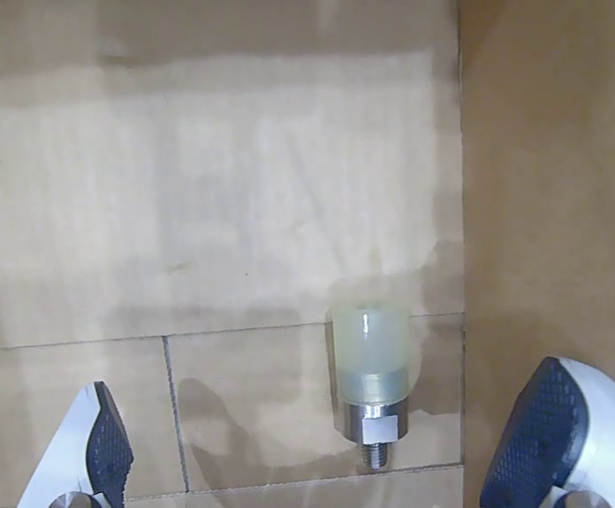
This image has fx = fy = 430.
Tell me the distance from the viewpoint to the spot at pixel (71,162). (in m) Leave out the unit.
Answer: 0.159
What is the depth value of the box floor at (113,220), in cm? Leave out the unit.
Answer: 16.0
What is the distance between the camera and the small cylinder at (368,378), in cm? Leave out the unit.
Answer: 14.9
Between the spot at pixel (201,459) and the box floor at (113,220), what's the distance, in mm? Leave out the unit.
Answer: 98
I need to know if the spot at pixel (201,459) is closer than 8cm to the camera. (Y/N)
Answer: N
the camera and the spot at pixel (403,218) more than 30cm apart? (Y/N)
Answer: N
